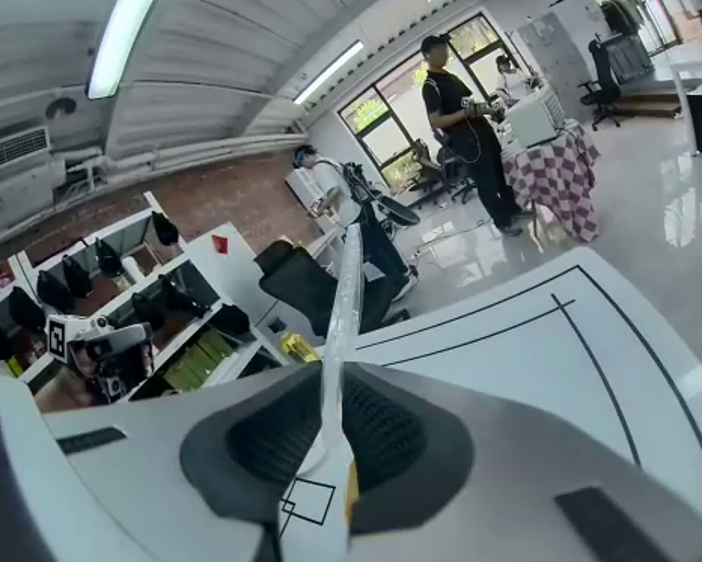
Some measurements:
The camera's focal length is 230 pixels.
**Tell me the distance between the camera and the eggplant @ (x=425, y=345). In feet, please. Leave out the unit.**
no eggplant in this image

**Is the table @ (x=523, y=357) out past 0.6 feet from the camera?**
yes

